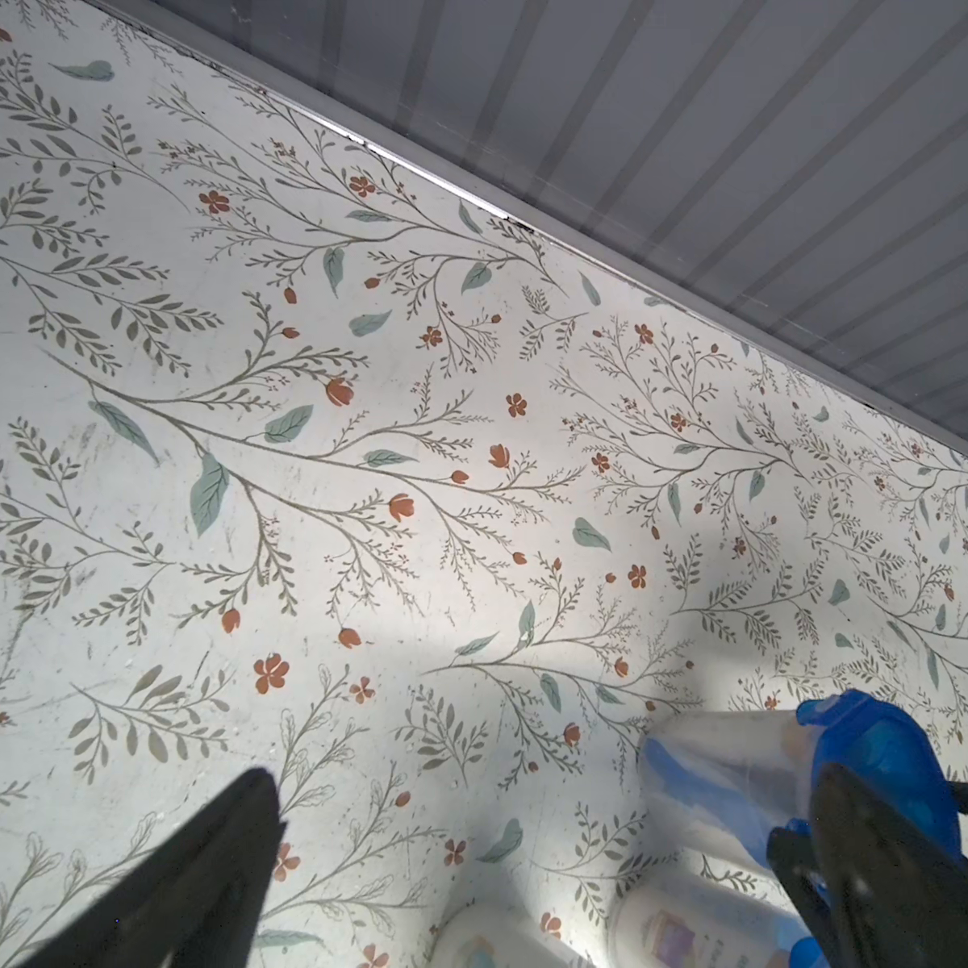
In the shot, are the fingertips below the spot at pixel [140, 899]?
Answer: No
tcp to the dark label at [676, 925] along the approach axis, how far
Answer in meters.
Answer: 0.088 metres
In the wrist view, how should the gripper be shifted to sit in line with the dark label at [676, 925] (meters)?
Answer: Right 0.071 metres; down 0.222 metres
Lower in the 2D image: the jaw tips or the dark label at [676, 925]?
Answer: The dark label at [676, 925]
